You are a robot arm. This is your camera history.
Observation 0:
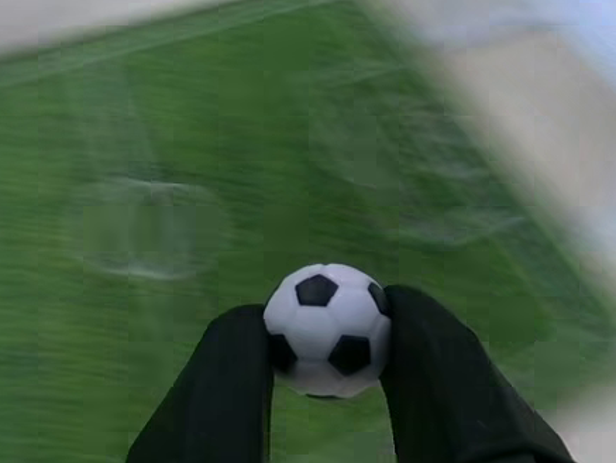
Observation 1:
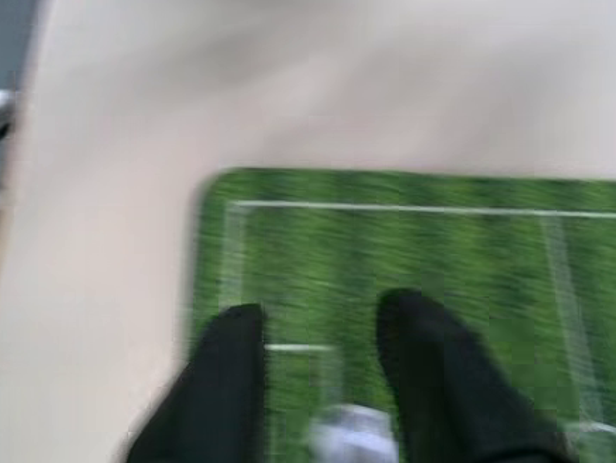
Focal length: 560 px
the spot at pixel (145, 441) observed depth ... 6 cm
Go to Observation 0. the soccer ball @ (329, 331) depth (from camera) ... 9 cm
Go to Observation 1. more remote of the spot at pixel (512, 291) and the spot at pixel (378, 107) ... the spot at pixel (378, 107)
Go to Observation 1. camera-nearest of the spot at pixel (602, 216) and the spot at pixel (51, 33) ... the spot at pixel (602, 216)
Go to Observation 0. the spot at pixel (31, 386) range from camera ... 15 cm
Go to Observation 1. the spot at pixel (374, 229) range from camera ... 18 cm
